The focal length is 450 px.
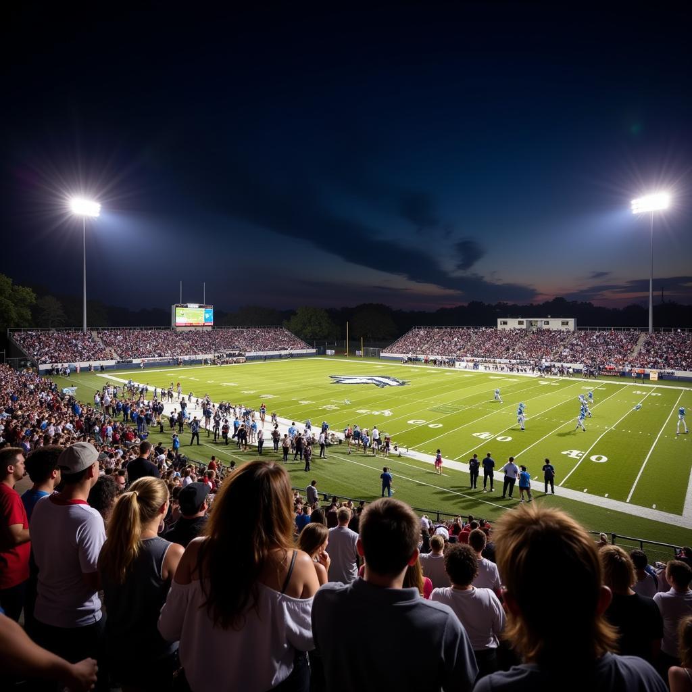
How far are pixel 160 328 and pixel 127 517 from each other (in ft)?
262

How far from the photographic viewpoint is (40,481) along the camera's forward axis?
14.5 feet

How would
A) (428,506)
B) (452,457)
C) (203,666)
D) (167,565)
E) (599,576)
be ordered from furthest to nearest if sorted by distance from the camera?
(452,457), (428,506), (167,565), (203,666), (599,576)

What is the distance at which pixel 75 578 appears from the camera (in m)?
3.34

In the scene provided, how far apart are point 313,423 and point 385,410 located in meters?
6.02

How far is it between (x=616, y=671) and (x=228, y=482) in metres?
1.87

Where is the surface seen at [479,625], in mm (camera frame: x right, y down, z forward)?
(1044, 2185, 3508)

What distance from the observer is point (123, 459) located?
1366cm

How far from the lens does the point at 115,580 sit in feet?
9.74

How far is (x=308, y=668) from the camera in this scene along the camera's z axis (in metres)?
2.51

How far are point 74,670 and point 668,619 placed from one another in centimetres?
527

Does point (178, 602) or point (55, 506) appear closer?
point (178, 602)

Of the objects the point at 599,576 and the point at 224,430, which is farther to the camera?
the point at 224,430

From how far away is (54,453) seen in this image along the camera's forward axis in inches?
177

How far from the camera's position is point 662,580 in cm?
596

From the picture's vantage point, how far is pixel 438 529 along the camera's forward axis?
8.55 meters

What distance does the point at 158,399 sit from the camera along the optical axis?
3325 centimetres

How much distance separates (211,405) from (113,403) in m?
6.57

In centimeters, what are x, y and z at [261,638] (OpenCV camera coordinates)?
(-42, 146, 225)

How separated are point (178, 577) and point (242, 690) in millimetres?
636

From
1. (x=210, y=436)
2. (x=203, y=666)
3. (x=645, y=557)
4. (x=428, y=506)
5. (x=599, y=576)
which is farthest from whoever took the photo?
(x=210, y=436)

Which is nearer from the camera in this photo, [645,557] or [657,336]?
[645,557]

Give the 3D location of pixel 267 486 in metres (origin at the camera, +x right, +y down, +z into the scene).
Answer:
(-0.42, 0.76, 2.42)
